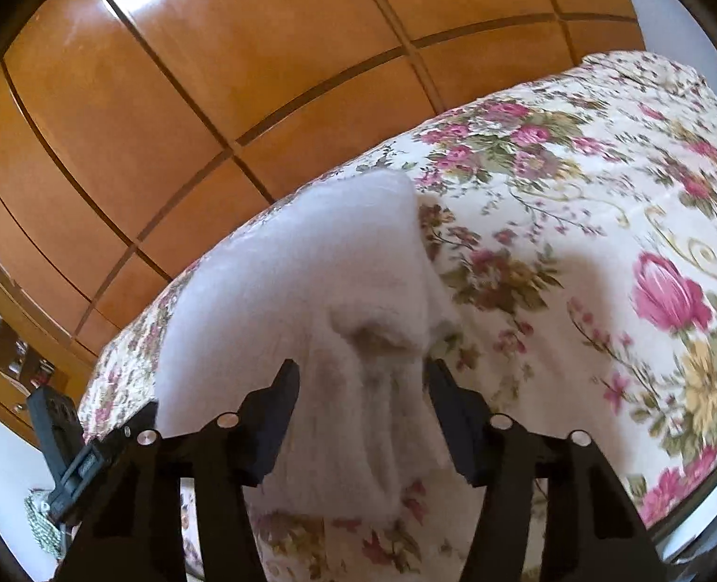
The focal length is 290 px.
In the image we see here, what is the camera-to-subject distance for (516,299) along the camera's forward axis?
0.151 metres

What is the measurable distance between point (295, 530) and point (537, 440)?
14.3cm

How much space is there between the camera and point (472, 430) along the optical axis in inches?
2.71

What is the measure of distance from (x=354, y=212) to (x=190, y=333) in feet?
0.484

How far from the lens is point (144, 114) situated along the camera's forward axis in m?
0.373

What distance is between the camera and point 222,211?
56.3 centimetres

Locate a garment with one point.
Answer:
[299, 317]

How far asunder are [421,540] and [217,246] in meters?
0.603

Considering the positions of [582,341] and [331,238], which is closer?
[582,341]

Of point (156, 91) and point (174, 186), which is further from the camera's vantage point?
point (174, 186)

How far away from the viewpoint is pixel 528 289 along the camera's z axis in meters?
0.151

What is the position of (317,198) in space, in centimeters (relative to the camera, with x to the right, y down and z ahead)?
(-3.2, -7.3, 21.7)

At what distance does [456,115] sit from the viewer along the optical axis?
37.5cm

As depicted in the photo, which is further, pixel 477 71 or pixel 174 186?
pixel 174 186

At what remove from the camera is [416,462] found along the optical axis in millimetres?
123

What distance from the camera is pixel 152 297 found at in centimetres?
69.8

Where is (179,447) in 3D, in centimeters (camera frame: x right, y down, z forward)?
(-5.2, 4.5, 6.2)

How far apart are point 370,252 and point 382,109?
426mm
